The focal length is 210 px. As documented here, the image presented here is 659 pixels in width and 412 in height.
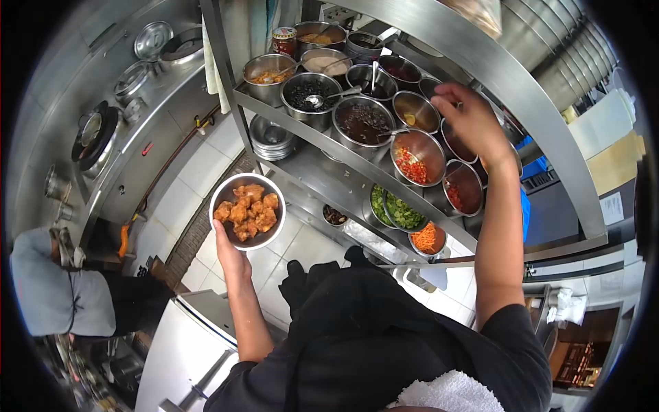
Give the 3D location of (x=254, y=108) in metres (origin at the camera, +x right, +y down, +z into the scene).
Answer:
(-0.169, -0.229, 0.422)

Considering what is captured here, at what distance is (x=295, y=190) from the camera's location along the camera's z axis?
1104 mm

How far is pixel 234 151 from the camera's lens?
159.4cm

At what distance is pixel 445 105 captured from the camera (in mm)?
252

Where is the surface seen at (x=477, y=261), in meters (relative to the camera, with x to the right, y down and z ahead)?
(0.269, 0.096, 0.305)

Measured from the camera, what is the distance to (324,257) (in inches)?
55.34

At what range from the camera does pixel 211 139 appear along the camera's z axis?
1582mm

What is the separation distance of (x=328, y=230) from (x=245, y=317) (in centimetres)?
96.3

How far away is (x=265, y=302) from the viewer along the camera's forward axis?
1.343 m

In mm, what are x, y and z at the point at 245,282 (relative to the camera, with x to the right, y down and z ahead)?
(-174, 157, 401)

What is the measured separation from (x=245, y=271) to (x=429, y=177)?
449 millimetres

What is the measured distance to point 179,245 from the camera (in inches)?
53.91

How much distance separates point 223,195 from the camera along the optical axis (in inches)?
17.67

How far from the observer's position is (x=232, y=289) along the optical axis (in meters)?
0.381

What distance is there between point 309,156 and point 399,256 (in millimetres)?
635

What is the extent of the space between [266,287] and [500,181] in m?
1.464
